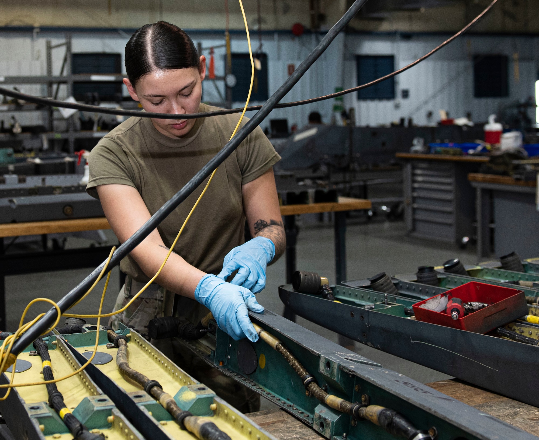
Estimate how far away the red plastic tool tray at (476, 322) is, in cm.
106.7
